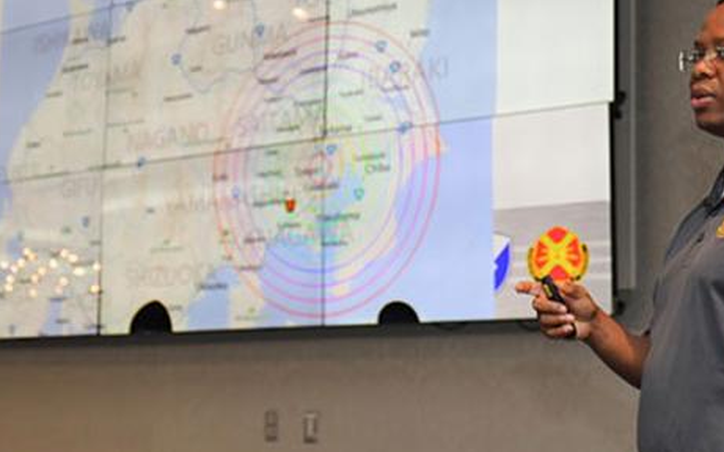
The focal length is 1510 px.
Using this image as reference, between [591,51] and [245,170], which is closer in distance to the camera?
[591,51]

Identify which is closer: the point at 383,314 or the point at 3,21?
the point at 383,314

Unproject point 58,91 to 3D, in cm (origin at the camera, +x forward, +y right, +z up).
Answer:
(478, -96, 43)

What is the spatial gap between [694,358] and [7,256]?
3104 millimetres

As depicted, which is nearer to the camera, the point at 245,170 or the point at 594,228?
the point at 594,228

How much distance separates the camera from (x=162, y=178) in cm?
445

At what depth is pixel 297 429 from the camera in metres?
4.07

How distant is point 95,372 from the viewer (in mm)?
4603

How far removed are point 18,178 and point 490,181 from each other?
181cm

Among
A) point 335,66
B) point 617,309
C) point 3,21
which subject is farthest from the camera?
point 3,21

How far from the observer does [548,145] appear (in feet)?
11.8

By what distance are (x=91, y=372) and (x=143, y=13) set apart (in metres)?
1.11

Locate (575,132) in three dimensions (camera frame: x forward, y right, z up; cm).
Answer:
(355, 50, 22)

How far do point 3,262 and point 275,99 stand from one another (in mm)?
1164

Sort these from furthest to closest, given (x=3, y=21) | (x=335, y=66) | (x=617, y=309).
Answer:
(x=3, y=21), (x=335, y=66), (x=617, y=309)

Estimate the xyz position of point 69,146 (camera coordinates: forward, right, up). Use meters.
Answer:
(4.71, -0.92, 0.25)

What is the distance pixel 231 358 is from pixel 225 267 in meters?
0.26

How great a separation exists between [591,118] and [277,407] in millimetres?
1228

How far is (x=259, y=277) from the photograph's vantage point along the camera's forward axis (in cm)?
415

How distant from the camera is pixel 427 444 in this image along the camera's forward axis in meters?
3.82

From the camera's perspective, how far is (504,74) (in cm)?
371

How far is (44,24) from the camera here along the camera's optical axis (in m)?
4.86

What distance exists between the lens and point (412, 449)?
3841 millimetres
